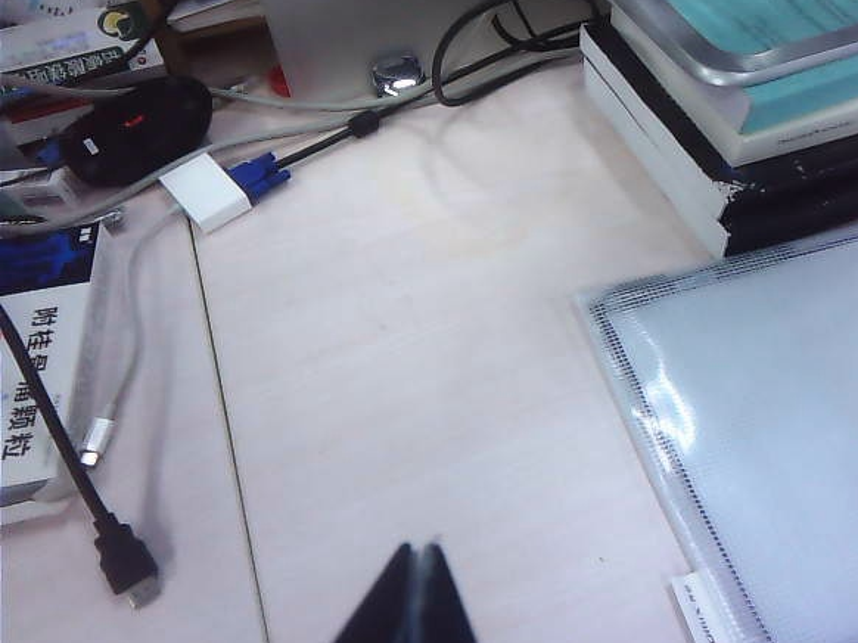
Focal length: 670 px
Moving the stacked books near column 804, row 98 toward the printed box near column 62, row 348: is that a move to the left or to the right in this view? left
Which side of the image would the blue plug near column 260, row 176 move toward on its way to the printed box near column 62, row 348, the left or the right? left
